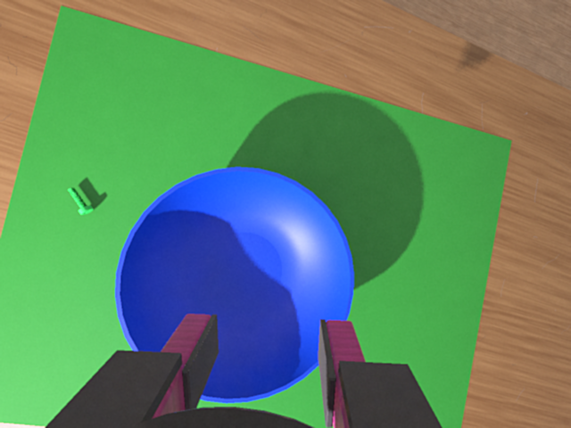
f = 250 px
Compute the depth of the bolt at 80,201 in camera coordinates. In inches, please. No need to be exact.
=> 8 in
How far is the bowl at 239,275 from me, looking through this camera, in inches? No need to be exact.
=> 9 in
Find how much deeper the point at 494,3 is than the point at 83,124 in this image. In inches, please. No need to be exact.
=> 35 in
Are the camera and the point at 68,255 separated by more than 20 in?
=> no
